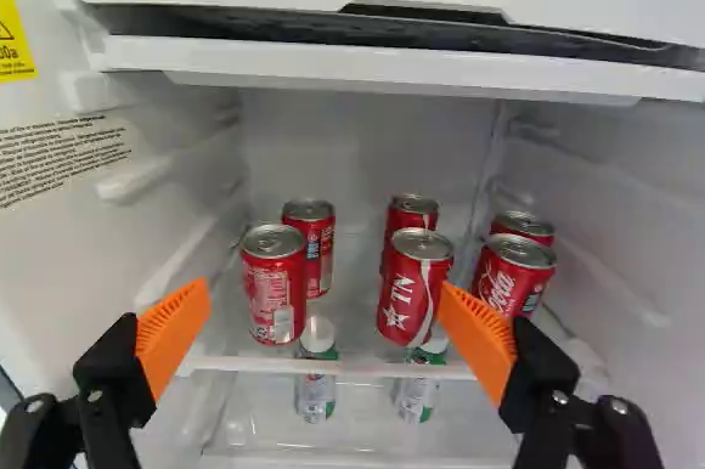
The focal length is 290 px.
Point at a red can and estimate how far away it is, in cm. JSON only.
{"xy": [419, 261], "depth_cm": 23.6}
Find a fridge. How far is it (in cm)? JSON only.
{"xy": [207, 73], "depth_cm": 17.2}
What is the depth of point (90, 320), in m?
0.168
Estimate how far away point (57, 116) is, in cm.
14.0
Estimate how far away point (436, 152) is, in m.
0.430
